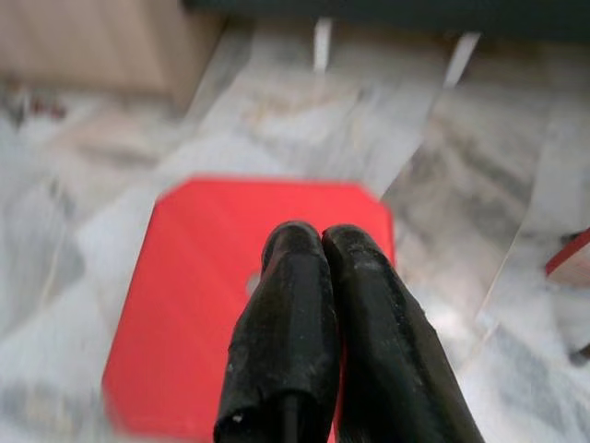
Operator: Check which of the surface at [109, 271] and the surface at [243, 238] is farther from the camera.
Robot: surface at [109, 271]
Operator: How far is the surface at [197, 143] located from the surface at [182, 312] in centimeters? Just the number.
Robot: 72
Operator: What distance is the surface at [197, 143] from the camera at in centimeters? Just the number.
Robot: 99
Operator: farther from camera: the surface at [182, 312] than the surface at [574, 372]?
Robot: No
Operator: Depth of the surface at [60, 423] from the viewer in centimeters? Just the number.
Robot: 69
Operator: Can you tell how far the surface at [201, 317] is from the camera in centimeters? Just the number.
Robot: 35
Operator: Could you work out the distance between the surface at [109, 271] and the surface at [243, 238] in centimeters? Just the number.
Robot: 58
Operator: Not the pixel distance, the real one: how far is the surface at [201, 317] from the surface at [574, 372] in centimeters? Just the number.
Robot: 76
